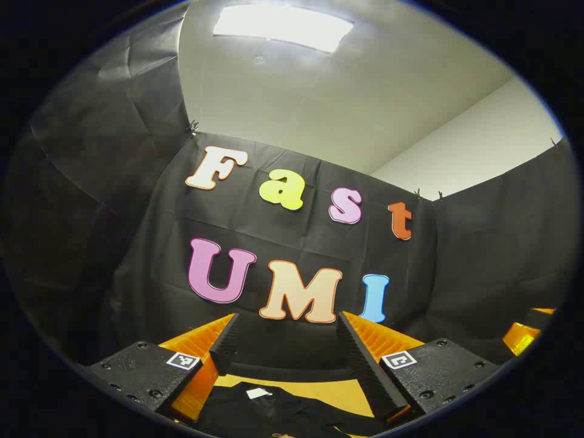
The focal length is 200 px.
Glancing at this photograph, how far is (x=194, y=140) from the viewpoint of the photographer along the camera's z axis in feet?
3.23

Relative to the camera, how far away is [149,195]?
76.6 cm

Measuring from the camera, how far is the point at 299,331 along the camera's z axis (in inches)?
26.56

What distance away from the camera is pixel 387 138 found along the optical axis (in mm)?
1828

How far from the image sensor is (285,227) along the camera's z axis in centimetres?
86.0

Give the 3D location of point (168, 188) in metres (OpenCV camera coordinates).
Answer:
(-0.631, -0.180, 0.829)

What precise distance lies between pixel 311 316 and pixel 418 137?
2.31 meters

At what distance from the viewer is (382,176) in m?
2.12

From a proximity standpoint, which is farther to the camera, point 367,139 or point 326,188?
point 367,139

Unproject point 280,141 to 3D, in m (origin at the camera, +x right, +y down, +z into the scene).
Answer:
(-0.140, -1.047, 2.122)

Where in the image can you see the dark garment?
(279,410)

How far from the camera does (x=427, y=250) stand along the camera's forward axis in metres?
0.79

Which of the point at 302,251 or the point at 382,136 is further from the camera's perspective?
the point at 382,136

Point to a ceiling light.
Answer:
(282,25)

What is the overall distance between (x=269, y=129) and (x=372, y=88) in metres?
1.23

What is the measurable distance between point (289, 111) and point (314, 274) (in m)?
1.75

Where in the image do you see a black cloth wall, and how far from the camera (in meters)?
[279,243], 0.823 meters

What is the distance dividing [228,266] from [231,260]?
0.096 feet

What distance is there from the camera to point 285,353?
2.047ft
